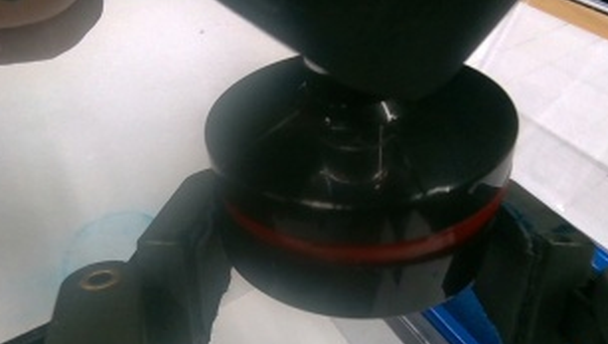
1. Estimate the distance from the camera to the point at [60, 235]. Measure in millimetres. Roughly is fine.
197 millimeters
2. Depth to the point at [424, 335], please. Measure in millimetres. Roughly is fine.
159 millimeters
3. what depth is the point at [34, 70] at
Measure in millimetres. Roughly is fine.
294 millimeters
4. Range to the point at [328, 102] in millimetres? Roughly is fine.
78 millimeters
5. Depth-wise, which is further back, the point at [529, 271] or the point at [134, 18]?
The point at [134, 18]
6. What distance is the point at [275, 56] from the camera at in millimetres? Roughly is fine.
313 millimeters
7. Now find how far the point at [328, 102] is from the point at [275, 56]. Measure in millimetres. Roughly is fine.
247 millimeters
8. Please estimate how far the point at [424, 335] lies from the point at [34, 70]. Measure in millimetres. Roughly is fine.
294 millimeters
